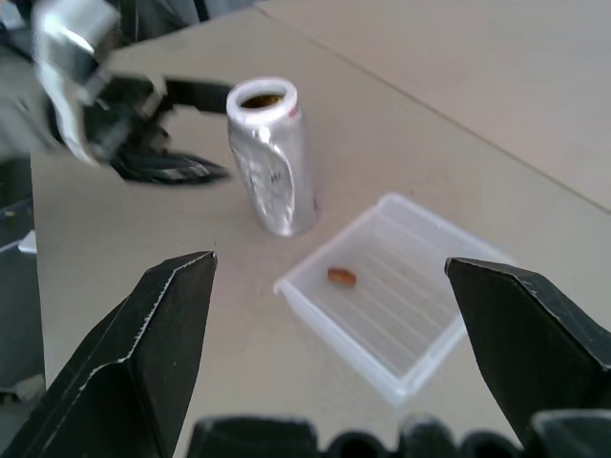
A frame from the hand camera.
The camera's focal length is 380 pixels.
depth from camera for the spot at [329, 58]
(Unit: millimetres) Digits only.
498
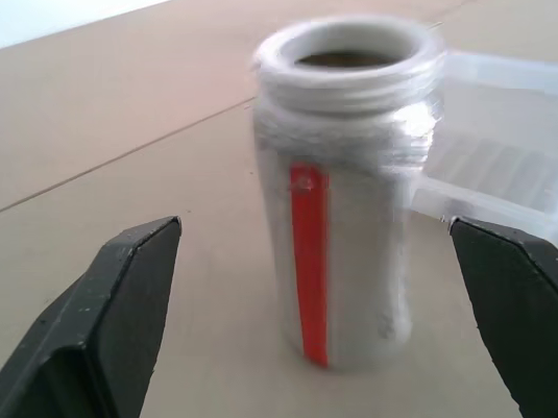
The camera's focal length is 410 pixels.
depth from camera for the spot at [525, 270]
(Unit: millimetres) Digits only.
74
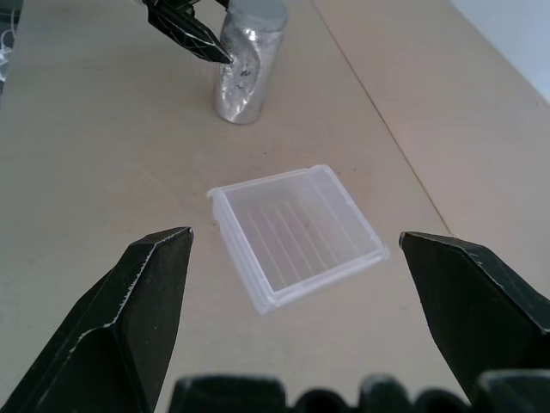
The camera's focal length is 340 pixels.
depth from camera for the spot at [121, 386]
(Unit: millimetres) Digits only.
63
